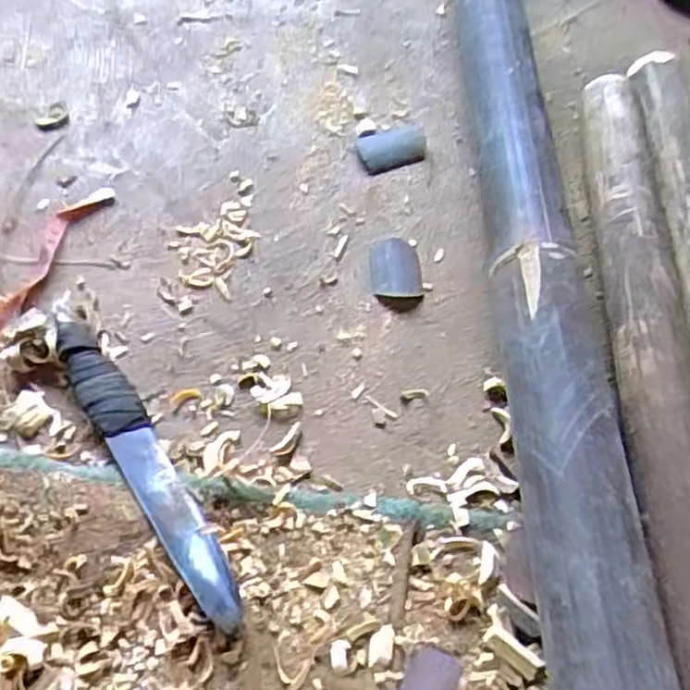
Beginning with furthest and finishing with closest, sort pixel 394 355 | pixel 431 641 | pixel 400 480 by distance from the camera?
pixel 394 355 > pixel 400 480 > pixel 431 641

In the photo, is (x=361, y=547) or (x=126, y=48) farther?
(x=126, y=48)

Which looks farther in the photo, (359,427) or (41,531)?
(359,427)

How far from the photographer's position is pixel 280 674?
0.456 metres

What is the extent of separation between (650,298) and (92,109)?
52.2 cm

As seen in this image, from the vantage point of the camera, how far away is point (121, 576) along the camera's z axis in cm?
47.5

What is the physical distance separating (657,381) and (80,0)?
26.47 inches

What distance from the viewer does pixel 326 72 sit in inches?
29.18

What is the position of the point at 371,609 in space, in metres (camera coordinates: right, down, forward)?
(0.017, 0.172, 0.479)

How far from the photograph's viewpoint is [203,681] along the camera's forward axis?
1.488ft

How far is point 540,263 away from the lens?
54.0 cm

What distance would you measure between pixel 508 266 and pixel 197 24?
0.444 metres

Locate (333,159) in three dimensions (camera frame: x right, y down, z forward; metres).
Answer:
(-0.011, -0.173, 0.686)

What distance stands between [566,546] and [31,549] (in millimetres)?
339

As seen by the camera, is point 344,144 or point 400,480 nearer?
point 400,480

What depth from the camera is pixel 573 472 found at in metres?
0.457

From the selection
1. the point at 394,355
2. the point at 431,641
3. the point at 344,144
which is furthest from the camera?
the point at 344,144

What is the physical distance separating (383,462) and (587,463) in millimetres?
146

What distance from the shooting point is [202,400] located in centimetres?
55.5

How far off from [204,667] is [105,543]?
0.102 metres

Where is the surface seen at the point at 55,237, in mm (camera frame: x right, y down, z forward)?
(-241, -90, 613)

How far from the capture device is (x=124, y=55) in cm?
73.7

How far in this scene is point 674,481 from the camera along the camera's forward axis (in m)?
0.477
